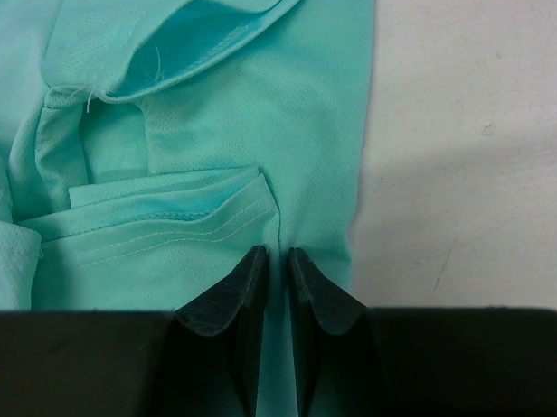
1. Find the real distance, not the image one, between the turquoise shirt located at (207, 106) and the spot at pixel (70, 230). A rough figure will do.
Around 0.08 metres, point to point.
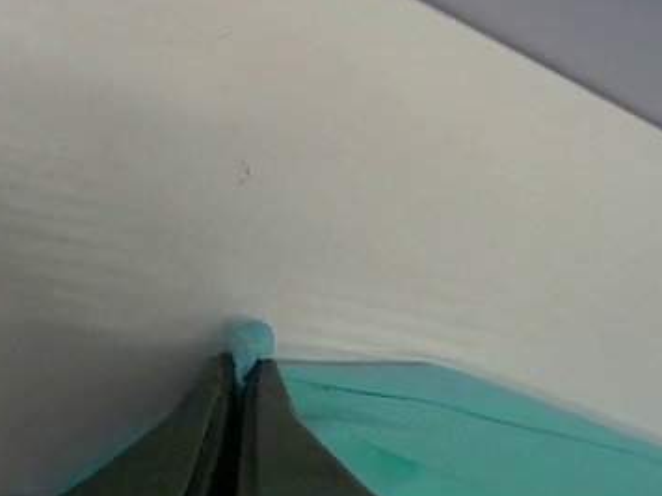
2. Find the real distance, not the image one, between the spot at pixel (480, 10) and the green cloth located at (250, 337). A rough figure will do.
Around 0.10 metres, point to point.
